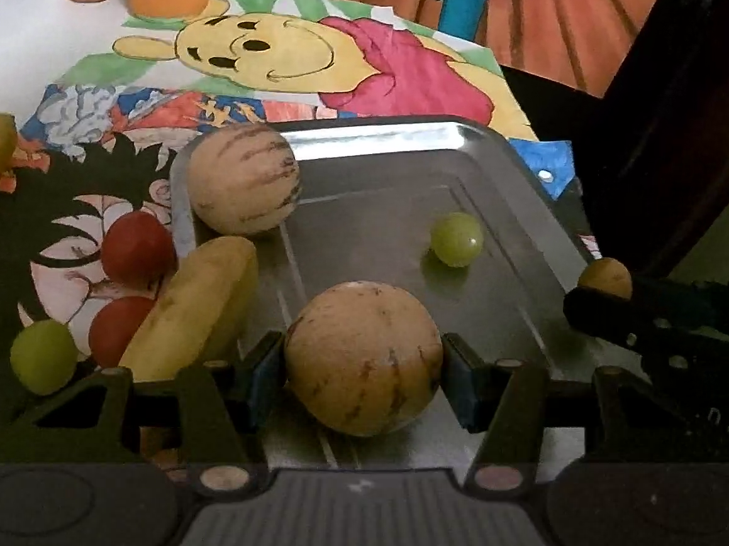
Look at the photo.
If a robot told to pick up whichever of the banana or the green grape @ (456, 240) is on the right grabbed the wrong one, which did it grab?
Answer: The banana.
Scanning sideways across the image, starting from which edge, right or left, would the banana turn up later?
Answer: Right.
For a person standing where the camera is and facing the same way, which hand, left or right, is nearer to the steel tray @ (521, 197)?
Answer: Right.
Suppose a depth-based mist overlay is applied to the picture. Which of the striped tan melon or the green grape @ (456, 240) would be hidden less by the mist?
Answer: The striped tan melon.
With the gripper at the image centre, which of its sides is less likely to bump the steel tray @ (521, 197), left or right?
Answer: Left.
